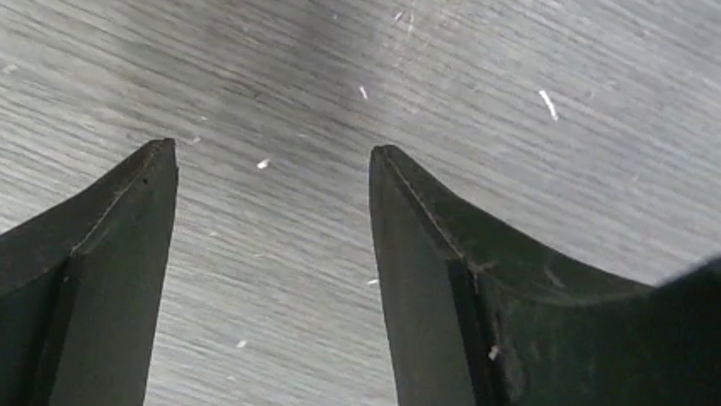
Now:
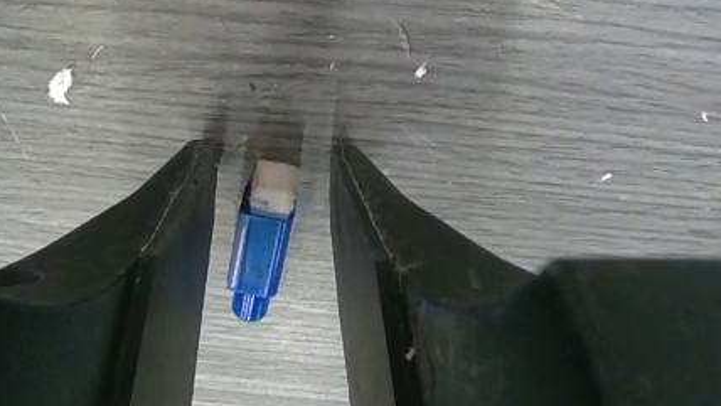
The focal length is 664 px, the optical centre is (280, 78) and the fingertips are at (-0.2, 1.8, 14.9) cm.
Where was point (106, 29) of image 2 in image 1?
[25, 54]
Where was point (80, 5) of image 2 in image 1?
[9, 28]
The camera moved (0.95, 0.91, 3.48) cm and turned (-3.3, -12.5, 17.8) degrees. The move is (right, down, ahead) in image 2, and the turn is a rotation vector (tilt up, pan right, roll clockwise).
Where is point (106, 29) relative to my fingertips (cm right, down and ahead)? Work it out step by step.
Same point in image 1: (25, 54)
Lens distortion: small
Corrected for the turn = (25, 54) rotated by (3.3, 12.5, -17.8) degrees = (177, 72)
Parallax in x = 177 - 106 = 71 px
Pixels from centre = 177 - 280 = -103 px
Depth = (focal length * move right - pixels from centre * move ahead) / parallax = (664 * 0.95 - (-103) * 3.48) / 71 = (630.8 - (-358.44)) / 71 = 989.24 / 71 = 13.9 cm
Right of the camera = (x - centre x) * depth / focal length = (106 - 280) * 13.9 / 664 = -3.6 cm
Down from the camera = (y - centre y) * depth / focal length = (29 - 78) * 13.9 / 664 = -1.0 cm
From the fingertips = (right, down, depth) - fingertips = (-3.6, -1.0, 13.9) - (-0.2, 1.8, 14.9) = (-3.4, -2.8, -1.0) cm
Between the fingers? no
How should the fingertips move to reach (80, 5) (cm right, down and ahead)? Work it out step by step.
Same point in image 1: (9, 28)
Lens distortion: small
Corrected for the turn = (9, 28) rotated by (3.3, 12.5, -17.8) degrees = (156, 53)
Parallax in x = 156 - 80 = 76 px
Pixels from centre = 156 - 280 = -124 px
Depth = (focal length * move right - pixels from centre * move ahead) / parallax = (664 * 0.95 - (-124) * 3.48) / 76 = (630.8 - (-431.52)) / 76 = 1062.32 / 76 = 14.0 cm
Right of the camera = (x - centre x) * depth / focal length = (80 - 280) * 14.0 / 664 = -4.2 cm
Down from the camera = (y - centre y) * depth / focal length = (5 - 78) * 14.0 / 664 = -1.5 cm
From the fingertips = (right, down, depth) - fingertips = (-4.2, -1.5, 14.0) - (-0.2, 1.8, 14.9) = (-4.0, -3.3, -0.9) cm
Between the fingers? no
